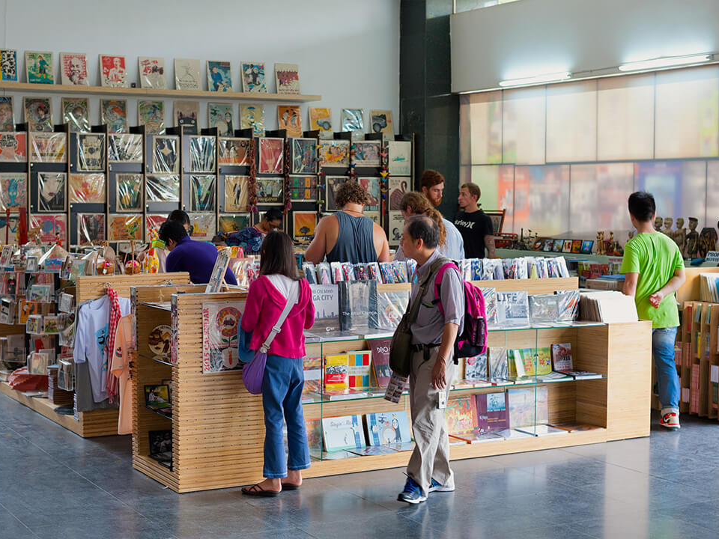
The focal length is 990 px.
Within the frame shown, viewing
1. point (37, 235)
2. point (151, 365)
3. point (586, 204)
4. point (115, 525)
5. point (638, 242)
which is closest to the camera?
point (115, 525)

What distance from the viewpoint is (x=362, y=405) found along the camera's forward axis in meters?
6.32

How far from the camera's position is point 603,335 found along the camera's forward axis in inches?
270

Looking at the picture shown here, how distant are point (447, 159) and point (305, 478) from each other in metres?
7.64

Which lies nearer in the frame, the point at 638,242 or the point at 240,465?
the point at 240,465

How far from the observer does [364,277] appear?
627cm

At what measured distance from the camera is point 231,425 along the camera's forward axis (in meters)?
5.62

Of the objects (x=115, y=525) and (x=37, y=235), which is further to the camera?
(x=37, y=235)

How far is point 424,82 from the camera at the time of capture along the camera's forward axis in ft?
41.7

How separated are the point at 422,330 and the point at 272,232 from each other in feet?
3.22

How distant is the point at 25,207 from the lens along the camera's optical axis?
10253 mm

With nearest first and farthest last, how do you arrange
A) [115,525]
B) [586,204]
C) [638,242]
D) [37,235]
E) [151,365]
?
[115,525]
[151,365]
[638,242]
[37,235]
[586,204]

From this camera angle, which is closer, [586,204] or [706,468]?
[706,468]

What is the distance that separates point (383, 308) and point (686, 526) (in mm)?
2192

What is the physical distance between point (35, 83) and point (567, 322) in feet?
22.3

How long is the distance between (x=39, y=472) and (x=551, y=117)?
7493 millimetres

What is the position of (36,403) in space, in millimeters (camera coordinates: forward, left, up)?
(7734, 2533, -1054)

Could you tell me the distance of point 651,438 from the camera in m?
6.94

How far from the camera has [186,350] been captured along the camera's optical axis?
5.47 metres

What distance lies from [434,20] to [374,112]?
4.58ft

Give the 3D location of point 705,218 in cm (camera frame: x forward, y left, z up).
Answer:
(957, -332, 49)

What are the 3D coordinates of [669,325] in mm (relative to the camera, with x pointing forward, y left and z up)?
(7233, -2256, -406)

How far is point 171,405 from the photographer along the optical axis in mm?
5686
